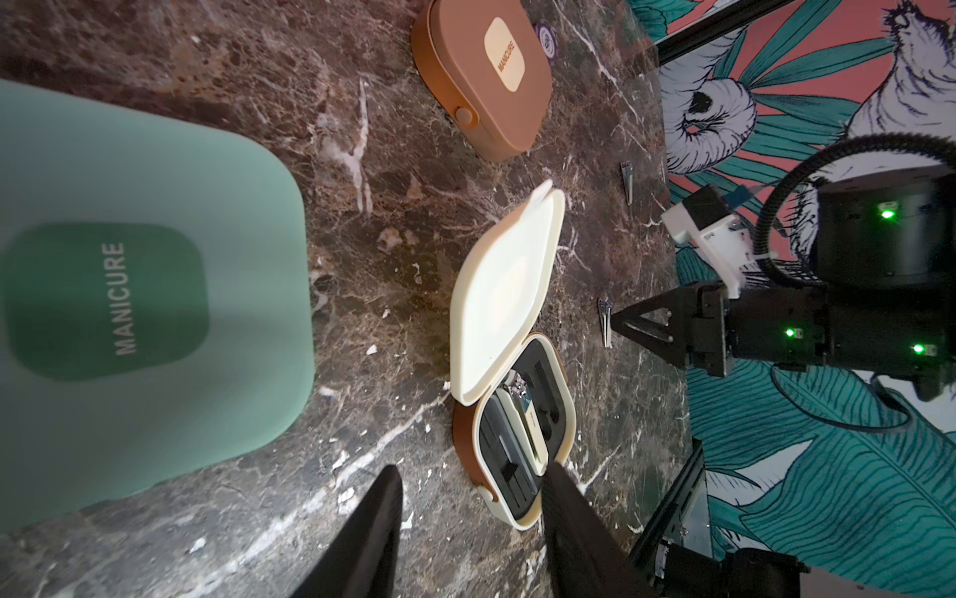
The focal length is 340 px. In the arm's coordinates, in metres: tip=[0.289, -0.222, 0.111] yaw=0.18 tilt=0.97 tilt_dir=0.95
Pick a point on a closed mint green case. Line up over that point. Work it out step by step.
Closed mint green case: pixel (154, 258)
Spot straight below the gripper: (326, 424)
Gap right in the picture ≈ -0.067 m
Gap up in the picture ≈ 0.060 m
Picture right, in the arm's axes = (cos(yaw), sin(yaw)) = (cos(0.18), sin(0.18)) = (0.984, 0.179)
Picture up, in the arm's axes = (-sin(yaw), cos(yaw)) = (-0.179, 0.984)
Move = gap right × picture right + gap up × picture up = -0.067 × (0.984, 0.179) + 0.060 × (-0.179, 0.984) = (-0.077, 0.047) m
Goal = tip + move = (0.289, -0.222) + (-0.077, 0.047) = (0.212, -0.175) m
Distance to move = √((-0.077)² + 0.047²) = 0.090 m
Lined up already (within 0.02 m)? 0.090 ≥ 0.02, so no
